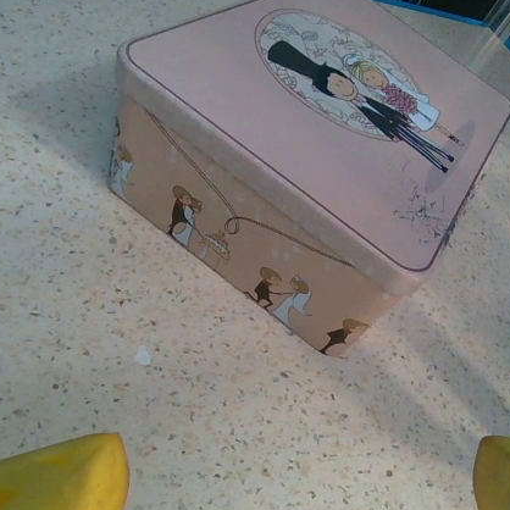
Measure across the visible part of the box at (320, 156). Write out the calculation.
Real span ≈ 17.6 cm
Endpoints: (154, 33), (444, 248)
Span in pixels = √((444 − 154)² + (248 − 33)²) = 361 px
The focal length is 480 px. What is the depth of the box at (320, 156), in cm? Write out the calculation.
Depth = focal length × real span / span in pixels = 480 × 17.6 / 361 = 23.4 cm
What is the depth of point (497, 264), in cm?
38.7
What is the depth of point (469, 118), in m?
0.32
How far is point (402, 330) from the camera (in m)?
0.30
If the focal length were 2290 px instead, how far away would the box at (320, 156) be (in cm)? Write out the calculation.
Depth = focal length × real span / span in pixels = 2290 × 17.6 / 361 = 111.6 cm
